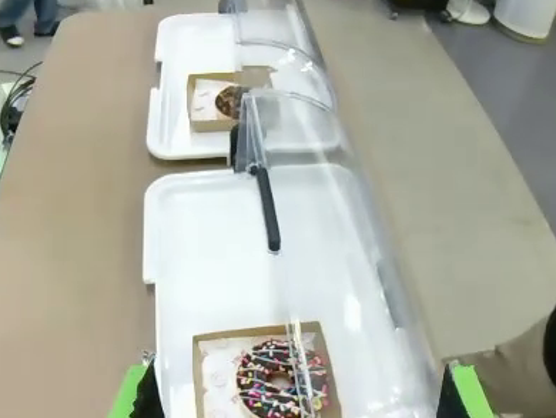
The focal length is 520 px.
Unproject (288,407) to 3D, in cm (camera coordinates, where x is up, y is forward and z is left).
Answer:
(-20.1, 50.5, -1.1)

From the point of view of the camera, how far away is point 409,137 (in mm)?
2207

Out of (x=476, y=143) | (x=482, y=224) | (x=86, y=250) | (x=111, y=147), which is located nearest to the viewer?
(x=86, y=250)

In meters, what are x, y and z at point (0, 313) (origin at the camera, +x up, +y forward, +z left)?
(-0.128, 0.593, 0.356)

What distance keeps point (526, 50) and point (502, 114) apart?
884 mm

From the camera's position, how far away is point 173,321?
59.5 cm

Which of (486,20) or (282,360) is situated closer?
(282,360)

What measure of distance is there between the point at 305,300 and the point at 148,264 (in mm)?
262

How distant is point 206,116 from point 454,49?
2.396m

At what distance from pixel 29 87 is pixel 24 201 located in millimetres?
511

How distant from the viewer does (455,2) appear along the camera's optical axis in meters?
3.021

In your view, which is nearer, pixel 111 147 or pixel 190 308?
pixel 190 308

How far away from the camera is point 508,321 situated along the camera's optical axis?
1636mm

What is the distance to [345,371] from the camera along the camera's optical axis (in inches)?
15.82

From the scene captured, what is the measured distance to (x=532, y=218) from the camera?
1.951 meters

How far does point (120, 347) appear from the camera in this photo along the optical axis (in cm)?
57.6

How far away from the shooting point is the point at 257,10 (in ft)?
2.575

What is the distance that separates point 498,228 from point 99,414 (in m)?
1.744

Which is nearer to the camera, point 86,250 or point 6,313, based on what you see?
point 6,313

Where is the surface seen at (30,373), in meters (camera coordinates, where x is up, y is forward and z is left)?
(-0.188, 0.544, 0.292)

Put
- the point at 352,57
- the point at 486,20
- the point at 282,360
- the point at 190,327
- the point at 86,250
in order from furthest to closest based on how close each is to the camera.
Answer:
the point at 486,20 > the point at 352,57 > the point at 86,250 > the point at 190,327 > the point at 282,360

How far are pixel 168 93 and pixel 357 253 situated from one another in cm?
52.5

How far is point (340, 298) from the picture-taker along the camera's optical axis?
0.450 m
